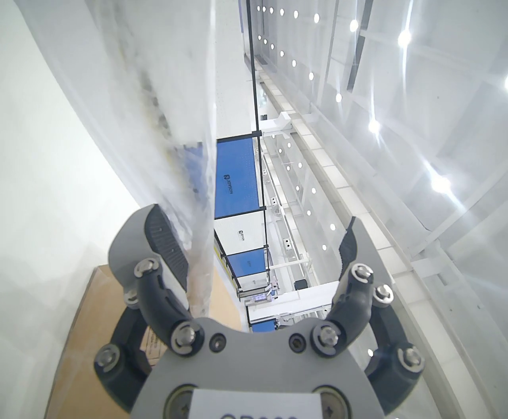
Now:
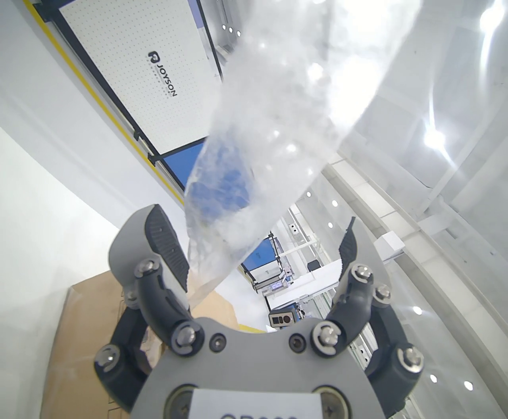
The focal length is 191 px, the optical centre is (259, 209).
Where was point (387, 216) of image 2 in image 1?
[382, 250]
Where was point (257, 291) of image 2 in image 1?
[240, 299]
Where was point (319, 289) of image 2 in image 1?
[301, 310]
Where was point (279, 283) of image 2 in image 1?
[264, 295]
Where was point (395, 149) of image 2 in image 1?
[402, 187]
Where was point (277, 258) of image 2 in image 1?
[267, 269]
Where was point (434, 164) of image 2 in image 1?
[437, 208]
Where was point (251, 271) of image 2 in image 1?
[239, 278]
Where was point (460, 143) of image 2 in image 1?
[466, 193]
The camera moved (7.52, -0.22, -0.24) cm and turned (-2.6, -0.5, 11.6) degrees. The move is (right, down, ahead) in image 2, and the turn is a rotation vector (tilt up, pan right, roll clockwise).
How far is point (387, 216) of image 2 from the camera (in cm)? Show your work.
Match in image 1: (382, 250)
Lens distortion: small
Without the rotation = (382, 250) rotated by (2.6, 0.5, -11.6) degrees = (389, 216)
Disparity in x = 389 - 387 = 2 px, too small to triangulate
Estimated depth ≈ 758.4 cm
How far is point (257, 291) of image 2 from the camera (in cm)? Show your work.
Match in image 1: (240, 299)
Lens distortion: small
Without the rotation = (240, 299) rotated by (2.6, 0.5, -11.6) degrees = (259, 290)
Disparity in x = 259 - 257 = 2 px, too small to triangulate
Estimated depth ≈ 633.6 cm
